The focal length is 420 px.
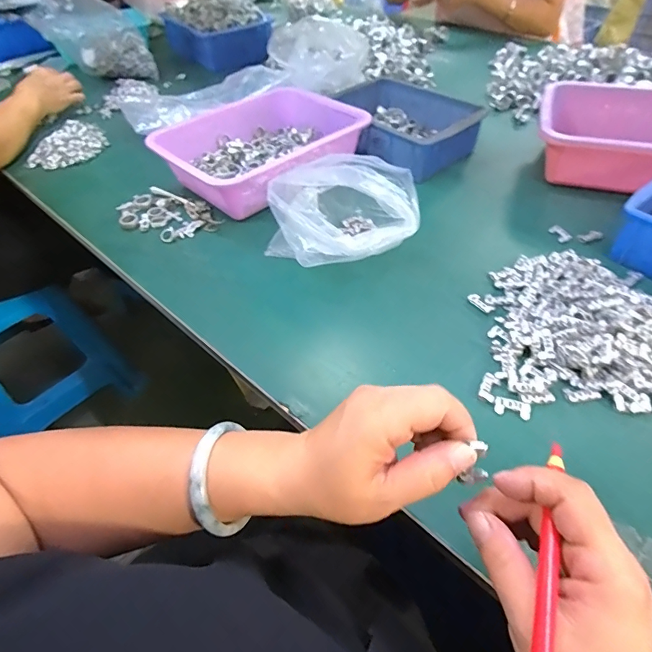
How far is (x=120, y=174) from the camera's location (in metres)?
0.719

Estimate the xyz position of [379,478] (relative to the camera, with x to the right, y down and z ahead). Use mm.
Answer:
(28, 80, 223)

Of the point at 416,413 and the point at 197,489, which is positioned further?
the point at 197,489

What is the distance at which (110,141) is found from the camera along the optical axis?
816 mm

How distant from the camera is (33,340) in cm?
120.2

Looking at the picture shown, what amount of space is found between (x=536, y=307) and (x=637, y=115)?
49.5 centimetres

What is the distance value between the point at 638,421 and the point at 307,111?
700 millimetres

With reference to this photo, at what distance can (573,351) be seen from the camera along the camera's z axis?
407 millimetres

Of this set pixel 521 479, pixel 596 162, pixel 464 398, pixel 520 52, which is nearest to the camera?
pixel 521 479

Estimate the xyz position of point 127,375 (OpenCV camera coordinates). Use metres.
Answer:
(-0.604, 0.150, 1.289)

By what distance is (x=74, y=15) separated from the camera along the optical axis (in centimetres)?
100.6

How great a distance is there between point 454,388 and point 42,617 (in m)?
0.351

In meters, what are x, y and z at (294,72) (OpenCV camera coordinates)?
(-0.057, -0.459, 0.765)

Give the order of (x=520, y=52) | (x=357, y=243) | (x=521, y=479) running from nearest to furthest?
(x=521, y=479), (x=357, y=243), (x=520, y=52)

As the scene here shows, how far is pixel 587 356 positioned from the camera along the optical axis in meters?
0.402

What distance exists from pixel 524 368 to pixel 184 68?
1.191 meters

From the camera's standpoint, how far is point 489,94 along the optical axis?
86.9cm

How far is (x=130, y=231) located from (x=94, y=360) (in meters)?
0.724

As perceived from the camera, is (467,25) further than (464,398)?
Yes

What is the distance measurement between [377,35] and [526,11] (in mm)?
383

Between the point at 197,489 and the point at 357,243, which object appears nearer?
the point at 197,489

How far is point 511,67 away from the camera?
0.942 metres

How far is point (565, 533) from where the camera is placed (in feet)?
0.656
